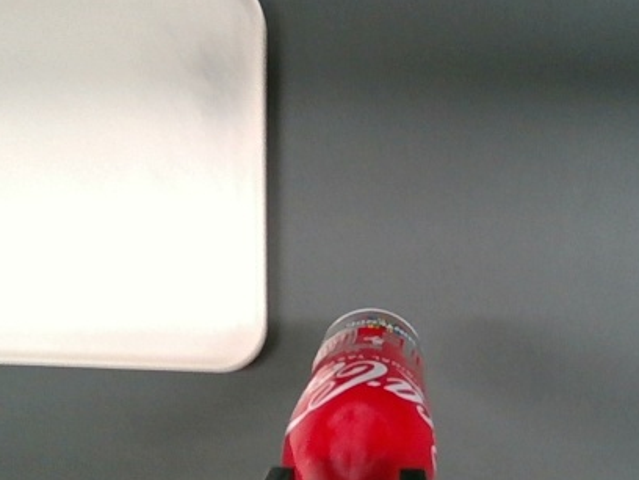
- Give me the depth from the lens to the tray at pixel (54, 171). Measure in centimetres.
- 44.3 cm
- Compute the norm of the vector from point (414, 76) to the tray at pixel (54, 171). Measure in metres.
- 0.258 m
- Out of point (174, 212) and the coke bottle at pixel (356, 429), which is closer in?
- the coke bottle at pixel (356, 429)
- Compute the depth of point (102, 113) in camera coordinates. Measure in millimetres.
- 437 mm
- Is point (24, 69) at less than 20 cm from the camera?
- no
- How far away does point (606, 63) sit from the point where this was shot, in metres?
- 0.396 m
